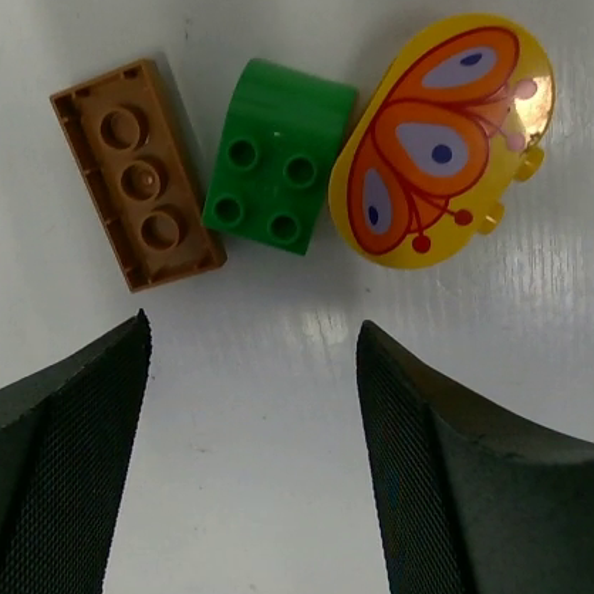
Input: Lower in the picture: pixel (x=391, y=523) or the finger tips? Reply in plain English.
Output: Pixel (x=391, y=523) is lower in the picture.
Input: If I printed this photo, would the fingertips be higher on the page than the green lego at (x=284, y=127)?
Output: No.
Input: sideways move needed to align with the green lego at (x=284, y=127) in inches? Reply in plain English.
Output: Centering the tool tip on the green lego at (x=284, y=127) calls for a sideways translation of 0.3 inches right.
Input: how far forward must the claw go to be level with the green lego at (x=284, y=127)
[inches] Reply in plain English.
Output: Along where the gripper points, the separation between its tips and the green lego at (x=284, y=127) is 1.6 inches.
